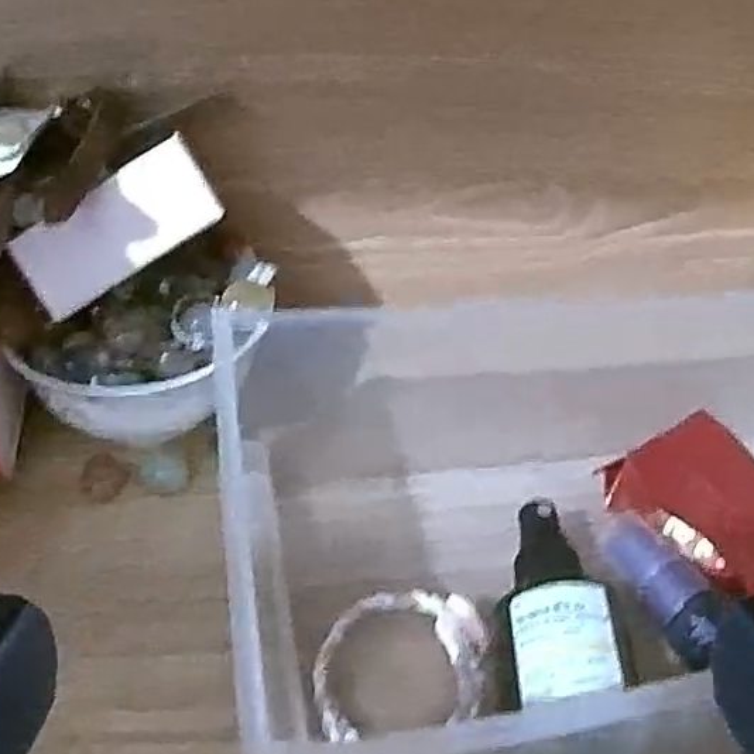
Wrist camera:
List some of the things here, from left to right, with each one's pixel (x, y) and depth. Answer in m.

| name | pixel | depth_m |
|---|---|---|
| white bowl | [148, 414] | 0.298 |
| purple small bottle | [678, 599] | 0.264 |

